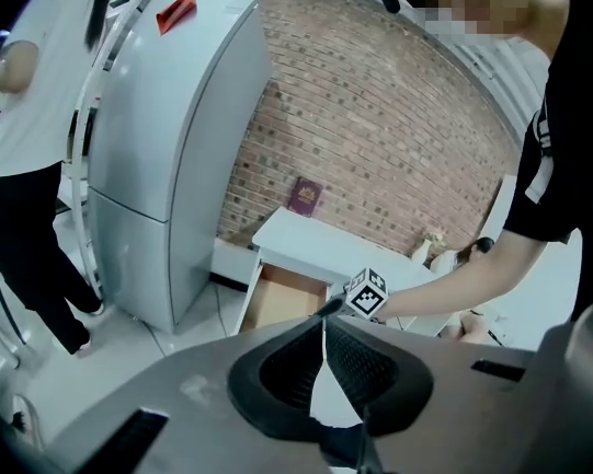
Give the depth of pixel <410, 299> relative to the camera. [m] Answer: 0.293 m from the camera.
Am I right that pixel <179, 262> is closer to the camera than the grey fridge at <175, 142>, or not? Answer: No
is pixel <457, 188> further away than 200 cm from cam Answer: No
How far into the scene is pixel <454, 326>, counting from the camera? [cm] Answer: 72.0 cm or so.
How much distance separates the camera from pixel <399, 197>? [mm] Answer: Roughly 1017 mm.
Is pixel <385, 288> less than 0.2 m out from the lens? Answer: No
